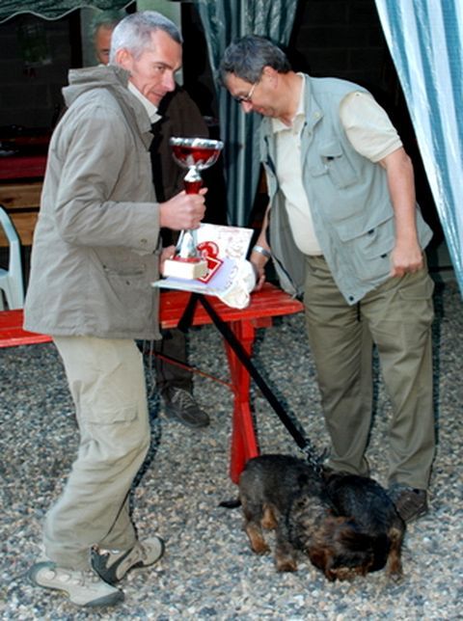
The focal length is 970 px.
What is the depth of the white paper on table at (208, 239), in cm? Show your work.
Endpoints: (153, 285), (251, 229)
Real size ≈ 41.0 cm
Size in the image = √((251 - 153)² + (285 - 229)²) = 113 px
Depth = focal length · real size / size in the image = 970 · 41.0 / 113 = 351.9 cm
